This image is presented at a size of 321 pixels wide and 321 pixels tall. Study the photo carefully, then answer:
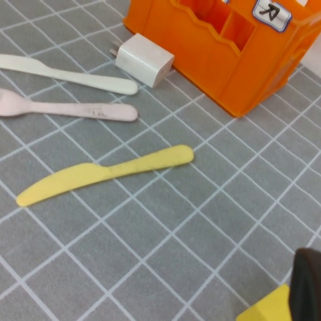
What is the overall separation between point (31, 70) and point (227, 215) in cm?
25.1

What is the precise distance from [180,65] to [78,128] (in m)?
0.165

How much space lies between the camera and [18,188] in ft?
1.112

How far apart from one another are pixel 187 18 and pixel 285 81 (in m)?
0.160

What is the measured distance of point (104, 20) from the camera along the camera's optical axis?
0.528 meters

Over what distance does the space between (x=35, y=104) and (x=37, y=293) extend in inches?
7.39

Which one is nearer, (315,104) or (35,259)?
(35,259)

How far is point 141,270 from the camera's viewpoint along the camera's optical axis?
12.82 inches

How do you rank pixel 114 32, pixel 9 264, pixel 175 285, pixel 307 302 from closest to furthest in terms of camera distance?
pixel 307 302
pixel 9 264
pixel 175 285
pixel 114 32

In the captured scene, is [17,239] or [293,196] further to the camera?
[293,196]

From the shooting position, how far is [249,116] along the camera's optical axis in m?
0.497

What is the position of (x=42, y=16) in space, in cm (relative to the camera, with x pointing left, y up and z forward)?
(14.1, 17.3, 49.5)

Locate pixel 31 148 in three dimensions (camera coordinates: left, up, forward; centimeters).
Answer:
(11.6, 1.1, 36.8)

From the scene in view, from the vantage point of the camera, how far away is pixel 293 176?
0.453 meters

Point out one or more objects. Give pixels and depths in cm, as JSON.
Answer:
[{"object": "yellow cube", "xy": [267, 309], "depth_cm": 29.7}]

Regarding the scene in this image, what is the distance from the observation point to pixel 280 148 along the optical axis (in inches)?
18.74

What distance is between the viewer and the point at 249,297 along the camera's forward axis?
1.115 ft

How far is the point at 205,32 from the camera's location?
0.452 meters
